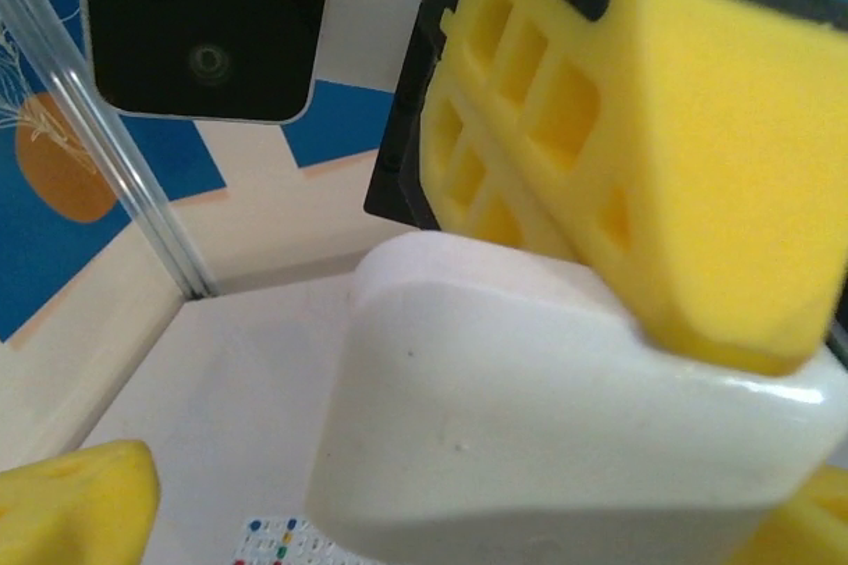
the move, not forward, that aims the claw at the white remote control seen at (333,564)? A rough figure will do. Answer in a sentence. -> The sideways and vertical offset from the gripper's axis to the white remote control seen at (333,564) is 5 cm to the left and 27 cm down.
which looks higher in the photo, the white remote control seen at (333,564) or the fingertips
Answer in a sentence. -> In the photo, the fingertips appear higher than the white remote control seen at (333,564).
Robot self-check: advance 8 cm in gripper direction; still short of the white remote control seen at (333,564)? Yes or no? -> yes
